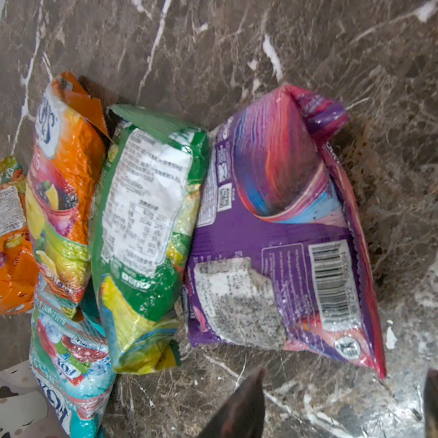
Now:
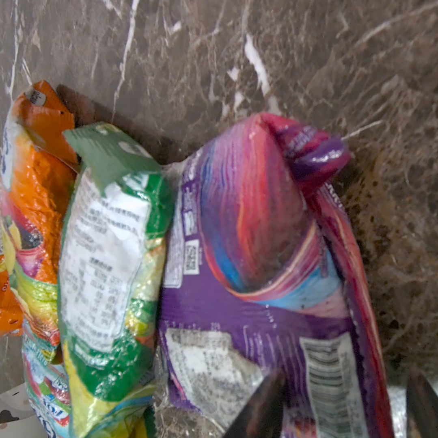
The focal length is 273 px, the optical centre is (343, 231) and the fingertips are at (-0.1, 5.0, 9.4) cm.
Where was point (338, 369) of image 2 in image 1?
[339, 262]
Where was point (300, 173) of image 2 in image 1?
[312, 129]
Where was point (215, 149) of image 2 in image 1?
[247, 114]
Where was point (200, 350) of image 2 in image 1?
[224, 274]
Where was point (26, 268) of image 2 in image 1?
[60, 227]
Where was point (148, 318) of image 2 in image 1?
[184, 250]
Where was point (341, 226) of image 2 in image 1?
[339, 172]
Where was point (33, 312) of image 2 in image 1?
[59, 270]
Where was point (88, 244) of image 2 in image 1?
[137, 190]
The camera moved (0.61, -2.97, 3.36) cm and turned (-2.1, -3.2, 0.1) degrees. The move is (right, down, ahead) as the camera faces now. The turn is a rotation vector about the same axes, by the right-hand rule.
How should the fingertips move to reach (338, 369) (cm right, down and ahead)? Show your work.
Same point in image 1: (339, 262)
Lens distortion: small
Corrected for the turn = (339, 262) rotated by (2.1, 3.2, -0.1) degrees = (354, 252)
Parallax in y = 252 − 369 = -117 px
Pixels from centre = 252 − 231 = 21 px
Depth = (focal length × move down − pixels from centre × move ahead) ÷ parallax = (273 × (-2.97) − 21 × 3.36) ÷ (-117) = (-810.81 − 70.56) ÷ (-117) = -881.37 ÷ (-117) = 7.5 cm
Right of the camera ≈ -0.2 cm
Down from the camera ≈ 3.6 cm
From the fingertips = (right, down, depth) − fingertips = (-0.2, 3.6, 7.5) − (-0.1, 5.0, 9.4) = (-0.1, -1.4, -1.9) cm
Is that point where the fingertips would close? no
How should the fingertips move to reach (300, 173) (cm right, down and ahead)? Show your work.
Same point in image 1: (312, 129)
Lens distortion: small, but non-square pixels can throw off triangulation
Depth ≈ 8.4 cm
Right of the camera = (x − centre x) × depth ÷ focal length = (300 − 343) × 8.4 ÷ 273 = -1.3 cm
Down from the camera = (y − centre y) × depth ÷ focal length = (173 − 231) × 8.4 ÷ 273 = -1.8 cm
From the fingertips = (right, down, depth) − fingertips = (-1.3, -1.8, 8.4) − (-0.1, 5.0, 9.4) = (-1.2, -6.8, -1.0) cm
Is that point where the fingertips would close? no
